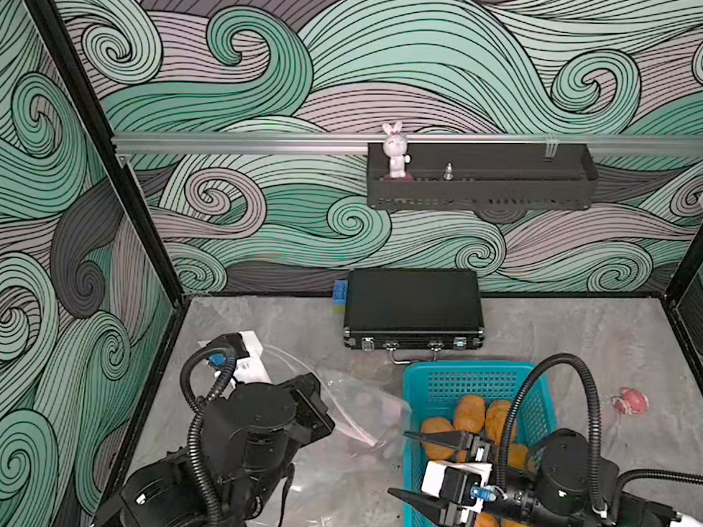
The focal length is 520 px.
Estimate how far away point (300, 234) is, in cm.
115.8
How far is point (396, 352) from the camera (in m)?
1.104
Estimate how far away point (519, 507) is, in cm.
54.6
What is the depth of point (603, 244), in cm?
116.6
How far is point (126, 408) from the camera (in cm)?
106.5
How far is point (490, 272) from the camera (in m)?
1.234
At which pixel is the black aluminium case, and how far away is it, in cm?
(376, 299), 116.6 cm
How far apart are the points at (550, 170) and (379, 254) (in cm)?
41.7
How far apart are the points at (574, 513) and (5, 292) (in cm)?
80.7
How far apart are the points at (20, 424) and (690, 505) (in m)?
1.093
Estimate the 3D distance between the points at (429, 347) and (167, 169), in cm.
63.1
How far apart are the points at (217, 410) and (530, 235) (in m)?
0.907
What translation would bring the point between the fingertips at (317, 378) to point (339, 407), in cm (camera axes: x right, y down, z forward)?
3.1, 3.2, -2.8
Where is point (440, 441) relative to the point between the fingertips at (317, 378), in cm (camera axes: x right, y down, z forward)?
14.7, 6.4, -6.7
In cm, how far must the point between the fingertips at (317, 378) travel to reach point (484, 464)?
22.7
